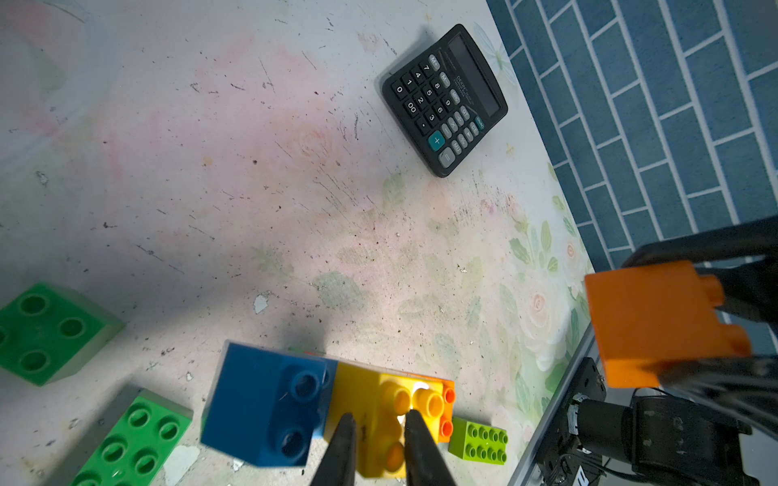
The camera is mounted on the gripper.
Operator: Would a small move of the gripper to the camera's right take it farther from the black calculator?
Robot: No.
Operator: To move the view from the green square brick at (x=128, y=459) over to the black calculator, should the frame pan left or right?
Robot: Right.
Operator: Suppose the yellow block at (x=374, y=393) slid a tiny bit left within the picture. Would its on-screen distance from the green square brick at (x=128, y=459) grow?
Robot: No.
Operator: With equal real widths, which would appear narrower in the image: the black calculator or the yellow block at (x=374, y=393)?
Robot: The black calculator.
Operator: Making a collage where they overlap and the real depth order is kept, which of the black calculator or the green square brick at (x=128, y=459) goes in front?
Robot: The green square brick.
